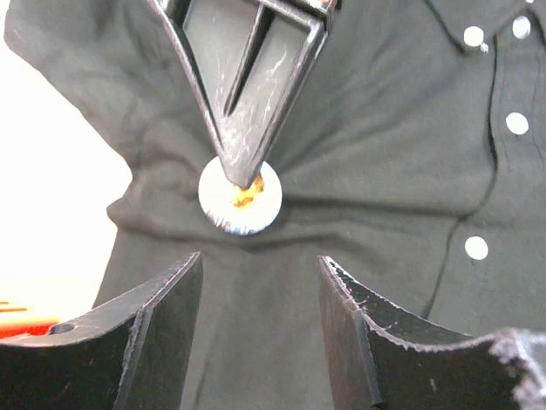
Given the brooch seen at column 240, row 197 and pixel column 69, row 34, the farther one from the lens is pixel column 69, row 34.
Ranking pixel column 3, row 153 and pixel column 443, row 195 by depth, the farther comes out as pixel column 3, row 153.
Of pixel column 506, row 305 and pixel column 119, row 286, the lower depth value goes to pixel column 506, row 305.
